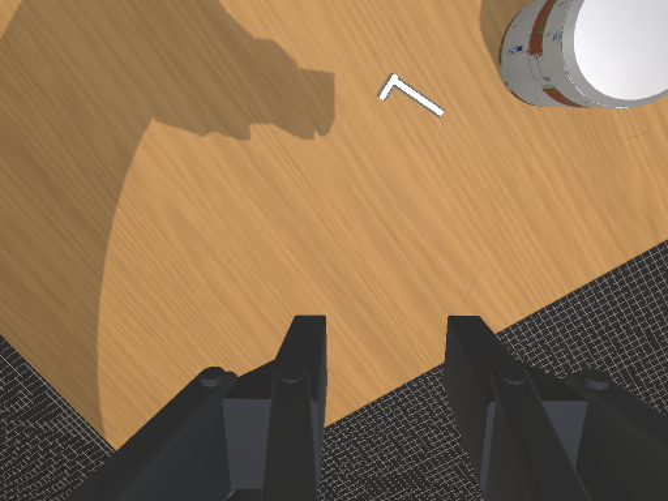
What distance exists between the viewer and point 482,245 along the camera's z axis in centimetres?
37.1

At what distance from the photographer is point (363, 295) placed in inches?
15.30

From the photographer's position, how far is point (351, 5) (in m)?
0.320

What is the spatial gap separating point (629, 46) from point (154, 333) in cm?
40.0

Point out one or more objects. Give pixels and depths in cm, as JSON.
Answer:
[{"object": "hex key", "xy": [410, 93], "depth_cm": 33.1}, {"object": "can", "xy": [587, 54], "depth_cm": 22.5}]

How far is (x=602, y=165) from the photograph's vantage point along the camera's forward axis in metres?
0.348

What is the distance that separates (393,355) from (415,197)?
14.5 cm

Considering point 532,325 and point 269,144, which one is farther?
point 532,325

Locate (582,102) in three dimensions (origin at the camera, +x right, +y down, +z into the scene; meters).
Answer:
(0.137, -0.082, 0.249)

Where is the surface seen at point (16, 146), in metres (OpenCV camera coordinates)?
(-0.253, -0.083, 0.359)

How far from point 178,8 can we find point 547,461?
0.360 meters

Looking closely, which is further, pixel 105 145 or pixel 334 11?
pixel 105 145

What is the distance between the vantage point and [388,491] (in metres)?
1.523

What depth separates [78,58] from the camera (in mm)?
337

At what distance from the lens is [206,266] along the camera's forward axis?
0.385 m

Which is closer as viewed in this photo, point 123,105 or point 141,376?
point 123,105

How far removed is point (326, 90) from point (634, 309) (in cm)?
131.8

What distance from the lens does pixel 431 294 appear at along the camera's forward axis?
386mm
